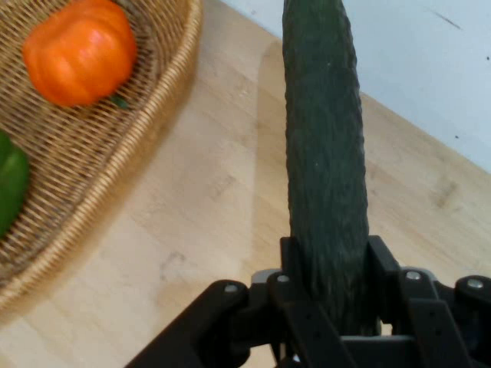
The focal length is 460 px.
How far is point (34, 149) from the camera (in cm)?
35.4
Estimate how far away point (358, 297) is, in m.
0.156
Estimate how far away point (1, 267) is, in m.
0.319
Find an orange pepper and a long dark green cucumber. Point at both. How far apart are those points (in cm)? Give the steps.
Orange pepper: at (80, 50), depth ≈ 30.8 cm
Long dark green cucumber: at (327, 169), depth ≈ 16.7 cm
Difference in the image plane ≈ 16.1 cm
Depth difference = 30.8 - 16.7 = 14.1 cm
Distance = √(difference in the image plane² + depth difference²) = √(16.1² + 14.1²) = 21.4 cm
